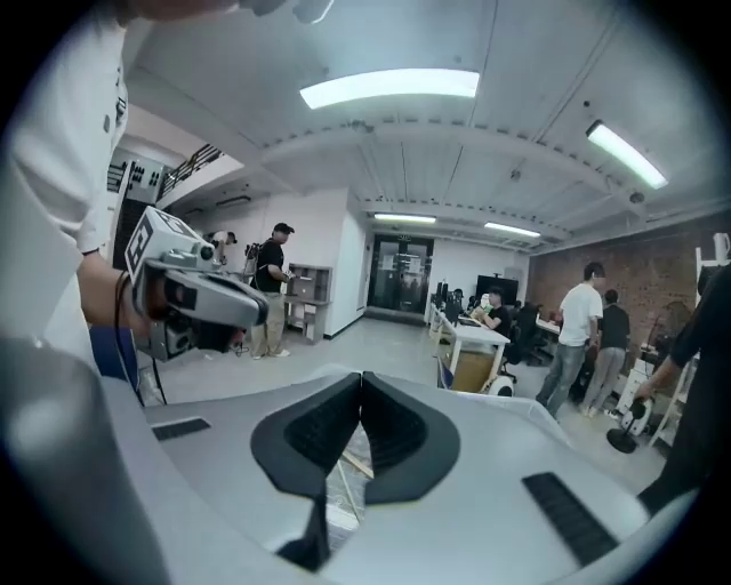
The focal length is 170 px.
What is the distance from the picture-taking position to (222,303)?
13.2cm

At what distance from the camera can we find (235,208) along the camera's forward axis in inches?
141.03

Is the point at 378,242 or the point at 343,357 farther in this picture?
the point at 378,242

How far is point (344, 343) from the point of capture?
10.060ft

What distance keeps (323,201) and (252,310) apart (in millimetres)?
3414

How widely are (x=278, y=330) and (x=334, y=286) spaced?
4.039 ft

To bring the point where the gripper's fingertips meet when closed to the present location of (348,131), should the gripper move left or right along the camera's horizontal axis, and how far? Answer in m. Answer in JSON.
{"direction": "left", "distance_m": 0.198}

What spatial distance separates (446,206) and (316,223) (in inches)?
102.92

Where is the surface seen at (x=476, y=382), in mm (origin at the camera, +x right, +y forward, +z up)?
(1315, 1734, -1102)

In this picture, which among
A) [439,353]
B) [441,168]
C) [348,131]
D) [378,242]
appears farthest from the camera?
[378,242]

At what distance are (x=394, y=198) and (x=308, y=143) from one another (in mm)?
2065

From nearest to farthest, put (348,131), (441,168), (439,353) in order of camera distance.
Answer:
(348,131), (441,168), (439,353)

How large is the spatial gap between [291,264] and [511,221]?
179.16 inches

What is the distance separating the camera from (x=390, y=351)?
2.95m

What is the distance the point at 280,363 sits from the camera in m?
2.06

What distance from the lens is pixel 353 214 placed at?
131.48 inches

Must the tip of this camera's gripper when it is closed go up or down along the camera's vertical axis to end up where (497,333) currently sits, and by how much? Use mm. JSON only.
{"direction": "down", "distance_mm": 468}

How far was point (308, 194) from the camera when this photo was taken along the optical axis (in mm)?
3088

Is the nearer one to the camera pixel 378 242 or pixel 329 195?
pixel 329 195

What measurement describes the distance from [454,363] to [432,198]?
290.5 centimetres

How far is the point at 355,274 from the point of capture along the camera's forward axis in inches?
158.59

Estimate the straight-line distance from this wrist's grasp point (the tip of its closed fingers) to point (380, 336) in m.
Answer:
3.67

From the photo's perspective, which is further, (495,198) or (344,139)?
(495,198)

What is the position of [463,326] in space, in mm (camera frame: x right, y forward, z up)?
(1237, 2047, -460)

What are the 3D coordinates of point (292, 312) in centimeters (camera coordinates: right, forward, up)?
(-144.1, 318.4, -42.4)

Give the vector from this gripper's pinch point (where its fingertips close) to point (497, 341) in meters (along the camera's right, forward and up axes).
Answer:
(1.387, 1.439, -0.483)

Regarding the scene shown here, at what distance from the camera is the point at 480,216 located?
9.913 feet
